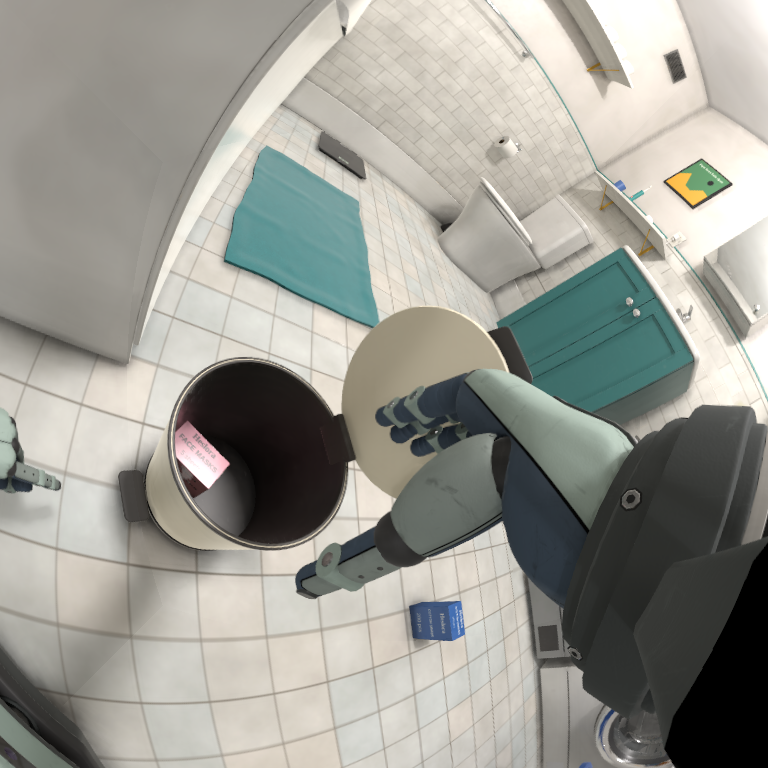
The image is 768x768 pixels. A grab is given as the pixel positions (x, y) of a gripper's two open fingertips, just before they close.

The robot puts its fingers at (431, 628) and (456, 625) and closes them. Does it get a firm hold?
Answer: Yes

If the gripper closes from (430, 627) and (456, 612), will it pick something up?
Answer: Yes

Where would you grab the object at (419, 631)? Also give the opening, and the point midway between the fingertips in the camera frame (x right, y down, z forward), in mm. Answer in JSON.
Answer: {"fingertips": [[441, 642], [446, 600]], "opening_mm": 90, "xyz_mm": [118, 462, 516]}

